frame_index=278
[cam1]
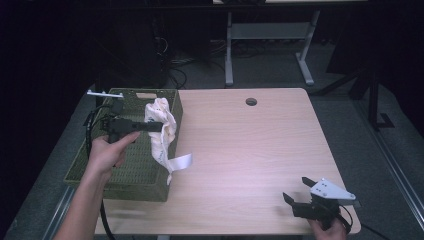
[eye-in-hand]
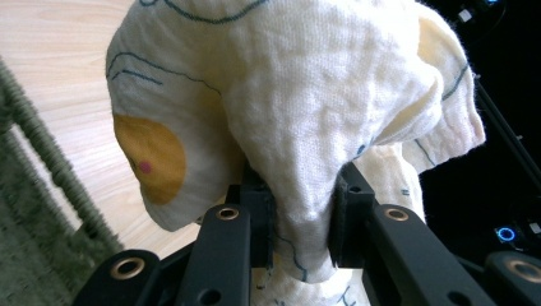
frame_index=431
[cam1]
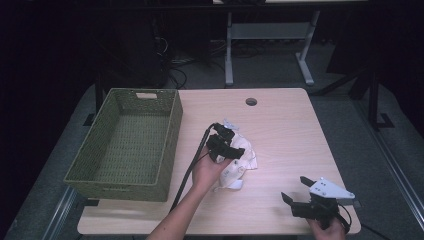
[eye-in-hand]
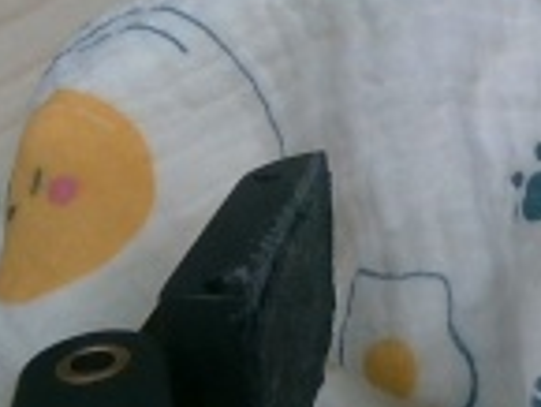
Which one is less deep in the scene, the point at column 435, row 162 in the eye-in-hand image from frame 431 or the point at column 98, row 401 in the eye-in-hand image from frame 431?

the point at column 98, row 401 in the eye-in-hand image from frame 431

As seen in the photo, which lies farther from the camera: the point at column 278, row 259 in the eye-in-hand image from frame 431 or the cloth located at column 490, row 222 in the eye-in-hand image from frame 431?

the cloth located at column 490, row 222 in the eye-in-hand image from frame 431

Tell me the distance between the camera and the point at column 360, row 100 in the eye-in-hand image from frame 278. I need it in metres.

0.075 m

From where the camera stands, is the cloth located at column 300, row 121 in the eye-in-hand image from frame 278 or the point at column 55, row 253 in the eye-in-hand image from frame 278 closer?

the cloth located at column 300, row 121 in the eye-in-hand image from frame 278

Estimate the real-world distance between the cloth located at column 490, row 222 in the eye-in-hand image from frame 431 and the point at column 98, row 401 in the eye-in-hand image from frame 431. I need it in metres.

0.074 m

